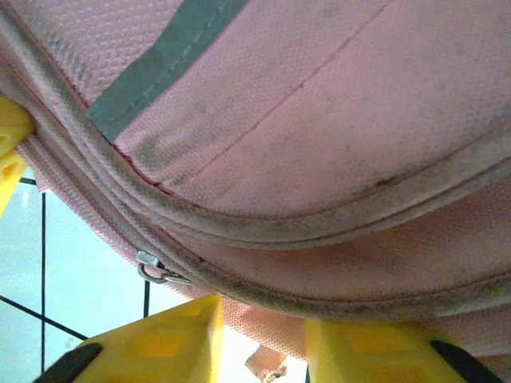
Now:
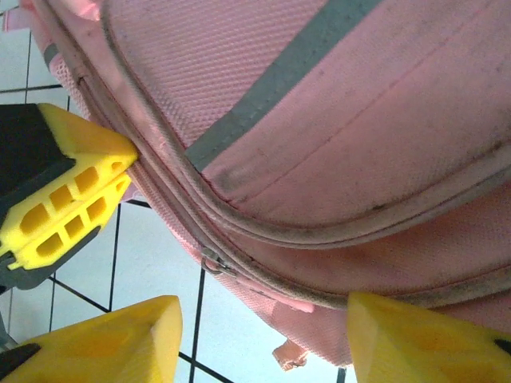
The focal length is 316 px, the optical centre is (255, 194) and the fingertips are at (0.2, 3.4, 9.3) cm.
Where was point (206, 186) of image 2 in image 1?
[123, 163]
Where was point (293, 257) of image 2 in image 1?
[256, 258]
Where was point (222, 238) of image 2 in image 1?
[159, 234]
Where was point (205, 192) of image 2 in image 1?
[122, 173]
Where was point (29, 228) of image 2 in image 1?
out of view
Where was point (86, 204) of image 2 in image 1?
out of view
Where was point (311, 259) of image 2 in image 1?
[282, 261]
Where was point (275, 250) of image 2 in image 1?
[230, 251]
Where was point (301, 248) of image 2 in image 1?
[268, 249]
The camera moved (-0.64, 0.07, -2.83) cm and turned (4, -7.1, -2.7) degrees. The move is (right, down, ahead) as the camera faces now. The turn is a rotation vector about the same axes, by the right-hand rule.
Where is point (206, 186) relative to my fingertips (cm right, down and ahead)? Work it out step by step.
In image 1: (123, 163)
Lens distortion: small
With the camera's turn undone = (123, 163) rotated by (-4, 7.1, 2.7) degrees = (168, 181)
Parallax in x = 168 - 206 = -38 px
Pixels from centre = 168 - 255 = -87 px
Depth = (focal length * move right - pixels from centre * move ahead) / parallax = (316 * (-0.64) - (-87) * (-2.83)) / (-38) = (-202.24 - 246.21) / (-38) = -448.45 / (-38) = 11.8 cm
Right of the camera = (x - centre x) * depth / focal length = (206 - 255) * 11.8 / 316 = -1.8 cm
Down from the camera = (y - centre y) * depth / focal length = (186 - 194) * 11.8 / 316 = -0.3 cm
Offset = (right, down, depth) - fingertips = (-1.8, -0.3, 11.8) - (0.2, 3.4, 9.3) = (-2.0, -3.7, 2.5) cm
Between the fingers? no
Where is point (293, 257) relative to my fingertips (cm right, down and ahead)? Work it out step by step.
In image 1: (256, 258)
Lens distortion: small
With the camera's turn undone = (256, 258) rotated by (-4, 7.1, 2.7) degrees = (292, 283)
Parallax in y = 283 - 257 = 26 px
Pixels from centre = 283 - 194 = 89 px
Depth = (focal length * move down - pixels from centre * move ahead) / parallax = (316 * 0.07 - 89 * (-2.83)) / 26 = (22.12 - (-251.87)) / 26 = 273.99 / 26 = 10.5 cm
Right of the camera = (x - centre x) * depth / focal length = (293 - 255) * 10.5 / 316 = 1.3 cm
Down from the camera = (y - centre y) * depth / focal length = (257 - 194) * 10.5 / 316 = 2.1 cm
Offset = (right, down, depth) - fingertips = (1.3, 2.1, 10.5) - (0.2, 3.4, 9.3) = (1.1, -1.3, 1.2) cm
Between the fingers? no
